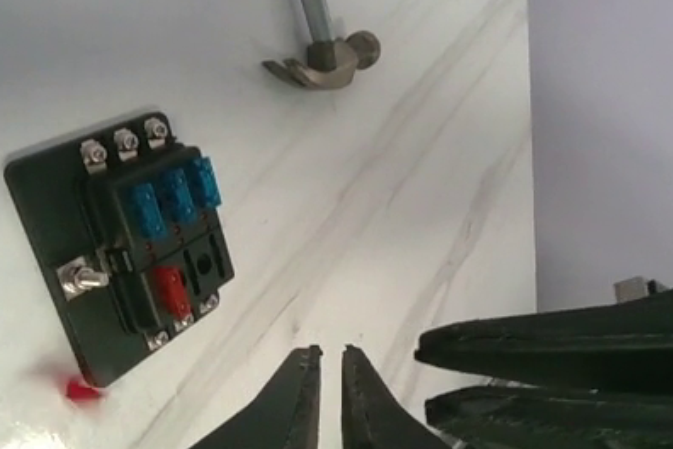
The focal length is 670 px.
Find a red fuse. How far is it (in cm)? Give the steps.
Location: (169, 279)
Edges: (164, 267), (180, 319)
Apparent span = √((180 - 164)² + (319 - 267)²) = 54 px
True span ≈ 2.0 cm
Depth = focal length × true span / apparent span = 670 × 2.0 / 54 = 24.8 cm
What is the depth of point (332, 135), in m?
0.364
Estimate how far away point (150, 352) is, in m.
0.258
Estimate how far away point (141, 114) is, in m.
0.254
